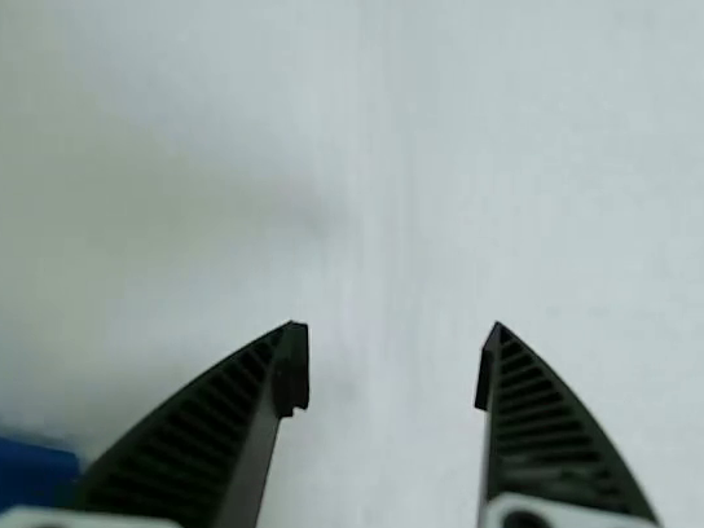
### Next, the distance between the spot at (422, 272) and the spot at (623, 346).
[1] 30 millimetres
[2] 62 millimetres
2

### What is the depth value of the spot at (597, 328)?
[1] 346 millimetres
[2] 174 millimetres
2

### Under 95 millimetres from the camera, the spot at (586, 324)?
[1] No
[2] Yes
1

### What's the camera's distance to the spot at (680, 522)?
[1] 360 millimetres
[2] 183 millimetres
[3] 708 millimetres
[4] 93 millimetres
2

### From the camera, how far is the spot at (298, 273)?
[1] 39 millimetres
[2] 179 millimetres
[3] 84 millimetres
2

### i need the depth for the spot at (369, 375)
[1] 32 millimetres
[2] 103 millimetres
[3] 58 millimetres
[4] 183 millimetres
4

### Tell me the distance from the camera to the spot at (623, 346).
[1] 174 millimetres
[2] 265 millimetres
1

